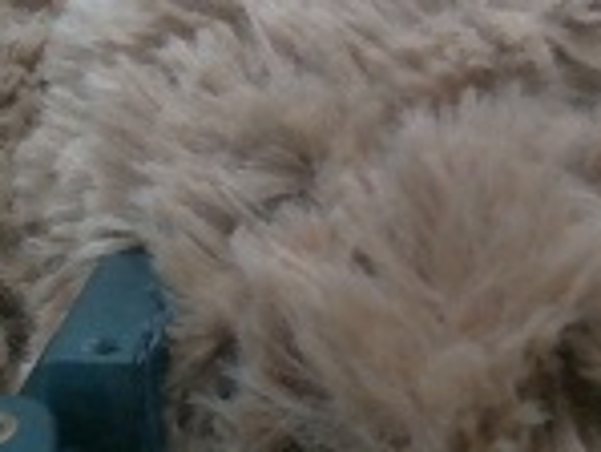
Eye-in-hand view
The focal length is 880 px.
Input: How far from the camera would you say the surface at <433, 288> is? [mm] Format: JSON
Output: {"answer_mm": 71}
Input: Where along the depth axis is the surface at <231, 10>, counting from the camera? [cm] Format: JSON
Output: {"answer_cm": 9.0}
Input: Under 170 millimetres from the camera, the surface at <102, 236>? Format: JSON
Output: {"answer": true}
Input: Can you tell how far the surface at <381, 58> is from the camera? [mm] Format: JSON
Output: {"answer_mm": 81}
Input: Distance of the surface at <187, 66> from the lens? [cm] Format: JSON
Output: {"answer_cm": 8.9}
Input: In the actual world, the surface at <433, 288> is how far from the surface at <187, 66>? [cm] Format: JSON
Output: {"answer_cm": 3.5}
